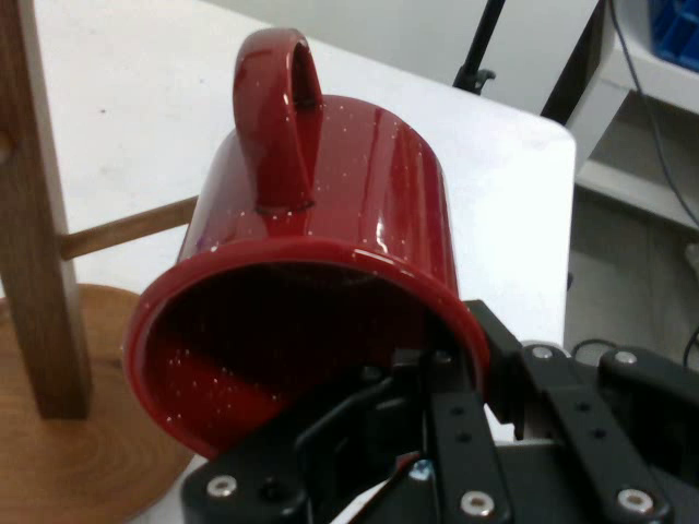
What distance separates the spot at x=510, y=159 from the camera?
Answer:
59.1cm
What depth would a depth sensor at the camera report for the spot at x=355, y=145?
Answer:
17.9cm
What depth does the camera see the spot at x=615, y=382 at?
Answer:
14.5cm
For this image, determine the depth of the spot at x=653, y=388.
Answer:
13.8cm
Tell me how far into the scene the spot at x=348, y=312 sits, measured from the camera.
Answer:
23.5cm
What is the distance between the camera and the spot at x=152, y=121?
Answer:
52.5cm
The spot at x=87, y=94 is how far from the camera?
Answer:
53.0cm
